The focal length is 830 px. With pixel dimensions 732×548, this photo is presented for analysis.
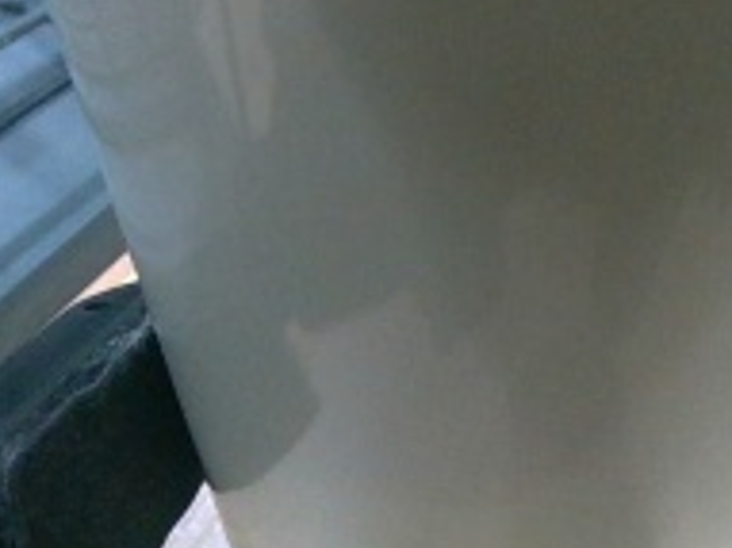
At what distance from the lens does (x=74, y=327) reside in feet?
0.283

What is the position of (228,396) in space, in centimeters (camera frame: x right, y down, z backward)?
(-1.1, 1.0, -6.9)

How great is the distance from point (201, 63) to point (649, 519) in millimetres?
43

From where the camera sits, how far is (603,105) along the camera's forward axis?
0.041 metres

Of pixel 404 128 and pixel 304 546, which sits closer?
pixel 404 128

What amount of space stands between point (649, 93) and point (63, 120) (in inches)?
6.82

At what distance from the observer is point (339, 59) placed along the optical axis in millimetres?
44

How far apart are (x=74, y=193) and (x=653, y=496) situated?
5.92 inches

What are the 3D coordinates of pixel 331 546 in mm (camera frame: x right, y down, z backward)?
(-3, 23, -71)

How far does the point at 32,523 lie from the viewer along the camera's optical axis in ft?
0.227

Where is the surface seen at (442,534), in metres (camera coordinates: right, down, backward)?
(0.006, 0.020, -0.063)

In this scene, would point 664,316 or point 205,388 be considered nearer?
point 664,316

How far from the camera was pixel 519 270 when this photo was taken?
0.156 ft

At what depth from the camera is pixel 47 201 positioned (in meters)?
0.177

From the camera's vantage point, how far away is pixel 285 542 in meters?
0.075

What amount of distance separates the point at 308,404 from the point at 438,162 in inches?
0.94

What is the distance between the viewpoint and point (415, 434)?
0.190 ft

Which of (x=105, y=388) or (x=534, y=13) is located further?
(x=105, y=388)

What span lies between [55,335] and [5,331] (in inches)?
3.40

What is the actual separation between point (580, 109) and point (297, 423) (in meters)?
0.034

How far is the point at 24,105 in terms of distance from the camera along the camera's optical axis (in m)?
0.191
